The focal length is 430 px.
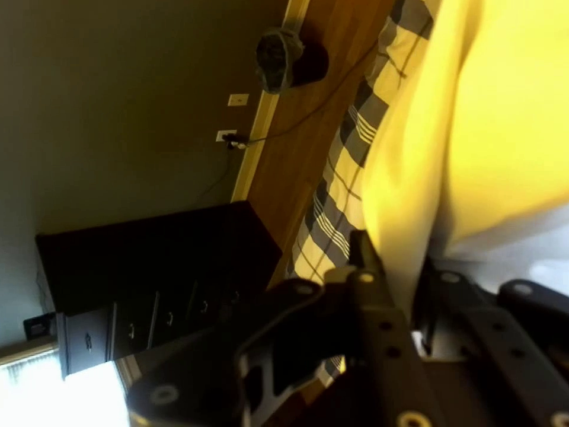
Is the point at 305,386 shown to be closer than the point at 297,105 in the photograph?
Yes

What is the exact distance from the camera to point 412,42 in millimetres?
851

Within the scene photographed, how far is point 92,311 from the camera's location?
2.057m

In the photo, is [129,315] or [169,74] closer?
[169,74]

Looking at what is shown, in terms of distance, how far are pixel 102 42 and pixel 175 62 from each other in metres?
0.312

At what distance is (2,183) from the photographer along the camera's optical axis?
6.243 feet

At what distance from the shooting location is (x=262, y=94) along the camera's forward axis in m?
2.333

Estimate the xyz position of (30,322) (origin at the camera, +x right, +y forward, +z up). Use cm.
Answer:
(-122.8, 215.3, -53.0)

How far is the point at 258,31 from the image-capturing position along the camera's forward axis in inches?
80.71

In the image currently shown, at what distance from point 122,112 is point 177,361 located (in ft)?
6.802

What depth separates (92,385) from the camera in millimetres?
2670

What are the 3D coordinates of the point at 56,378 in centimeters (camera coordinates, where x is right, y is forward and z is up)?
(-135.7, 263.8, -98.3)

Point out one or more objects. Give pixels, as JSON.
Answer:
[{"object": "pillow", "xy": [546, 113]}]

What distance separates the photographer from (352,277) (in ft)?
0.418

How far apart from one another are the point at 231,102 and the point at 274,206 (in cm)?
66.0

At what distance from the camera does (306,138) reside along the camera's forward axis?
222.0 centimetres

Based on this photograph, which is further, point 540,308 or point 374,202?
point 374,202

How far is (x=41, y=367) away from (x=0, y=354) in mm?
233
